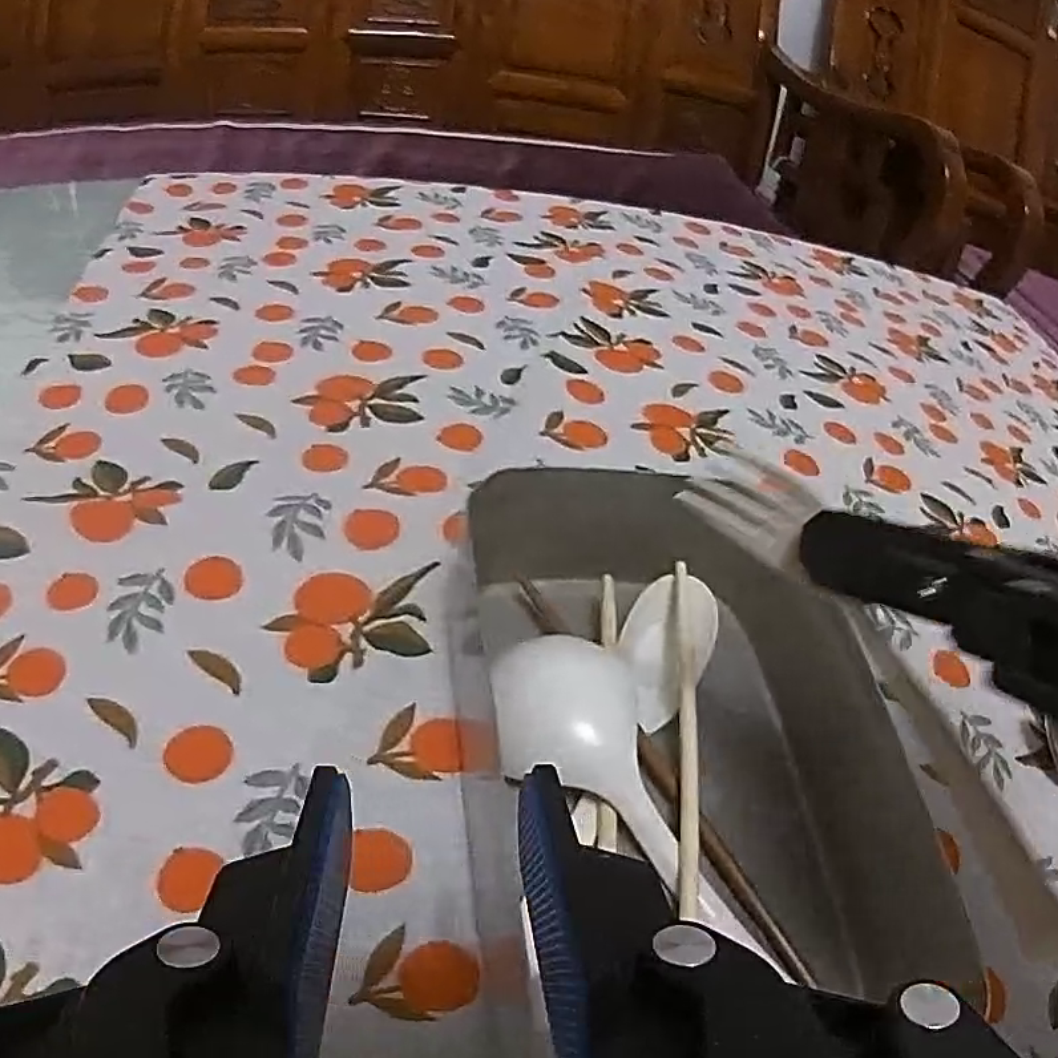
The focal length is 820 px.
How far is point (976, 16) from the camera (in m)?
0.952
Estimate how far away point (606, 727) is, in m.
0.235
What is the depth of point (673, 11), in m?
1.005
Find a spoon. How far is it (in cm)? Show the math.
Position in the image: (649, 634)
Opposite edges: (621, 629), (703, 670)
Apparent size = √((703 - 621)² + (670 - 629)²) = 92 px
Physical size ≈ 3.1 cm
Depth = focal length · physical size / apparent size = 820 · 3.1 / 92 = 27.6 cm
